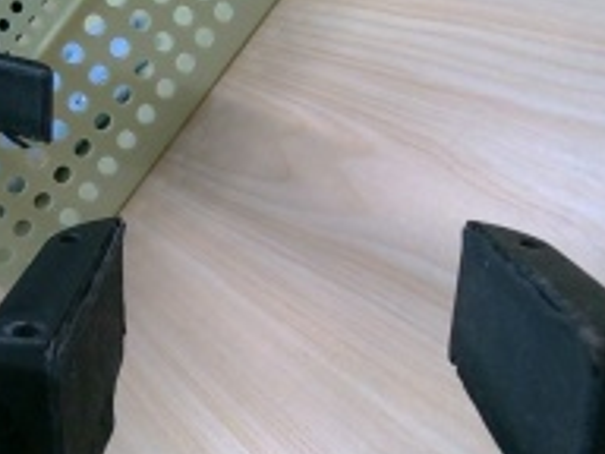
Let me know the depth of the surface at (237, 294). Tell me briefly. -> It's about 261 mm away.
Tell me if the surface at (414, 263) is nearer to the camera than 300 mm. Write 1 for yes and 0 for no. -> 1
What is the distance between the camera and the surface at (149, 93)? Tell me briefly. -> Looks like 307 mm.
Does the surface at (335, 266) lie farther from the camera than the surface at (111, 197)? Write 1 for yes and 0 for no. -> 0
Along the viewing direction, how far away is the surface at (515, 140)? Tell me briefly. -> I'd estimate 227 mm.
How far does the camera sit from the surface at (518, 275)? Tell me briefly. -> Close to 88 mm.
Can you measure the surface at (515, 140) to the surface at (335, 266)? Tell me briefly. -> They're about 71 mm apart.
